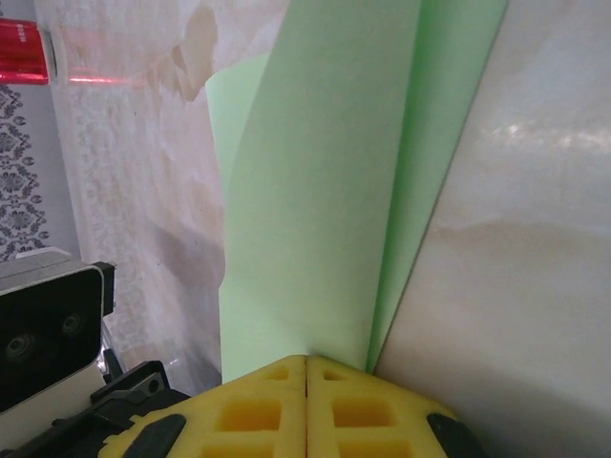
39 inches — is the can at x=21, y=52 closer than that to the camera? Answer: Yes
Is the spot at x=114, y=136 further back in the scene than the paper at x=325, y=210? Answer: Yes
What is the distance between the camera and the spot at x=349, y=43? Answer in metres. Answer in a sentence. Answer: Looking through the camera, the spot at x=349, y=43 is about 0.064 metres away.
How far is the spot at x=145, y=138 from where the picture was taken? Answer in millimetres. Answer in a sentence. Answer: In camera coordinates, the spot at x=145, y=138 has a depth of 189 millimetres.
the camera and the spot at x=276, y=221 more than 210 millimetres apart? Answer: No
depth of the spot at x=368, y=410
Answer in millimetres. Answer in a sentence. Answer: From the lens, the spot at x=368, y=410 is about 71 millimetres away.
